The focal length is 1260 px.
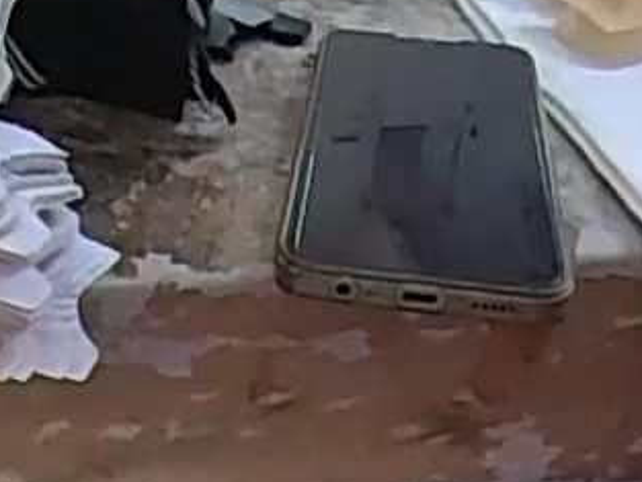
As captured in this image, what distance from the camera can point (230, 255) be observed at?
34.5 centimetres

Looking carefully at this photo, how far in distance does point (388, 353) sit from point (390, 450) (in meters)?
0.034

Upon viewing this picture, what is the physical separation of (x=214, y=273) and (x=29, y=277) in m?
0.055

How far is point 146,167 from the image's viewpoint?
0.382 metres

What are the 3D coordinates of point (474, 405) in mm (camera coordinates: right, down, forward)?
(44, 47, 371)

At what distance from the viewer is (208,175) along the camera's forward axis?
38.0 cm

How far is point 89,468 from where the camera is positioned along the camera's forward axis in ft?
1.157

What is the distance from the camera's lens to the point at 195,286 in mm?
337

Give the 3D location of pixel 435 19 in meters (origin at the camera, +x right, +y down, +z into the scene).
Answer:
(0.046, -0.090, 0.508)

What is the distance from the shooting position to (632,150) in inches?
15.61

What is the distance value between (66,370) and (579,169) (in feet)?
0.568

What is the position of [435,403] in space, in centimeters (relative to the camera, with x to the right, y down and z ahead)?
(3.3, 4.6, 36.9)

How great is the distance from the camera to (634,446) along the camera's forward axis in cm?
39.1

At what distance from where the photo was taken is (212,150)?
15.55 inches

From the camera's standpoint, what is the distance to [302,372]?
0.353 metres
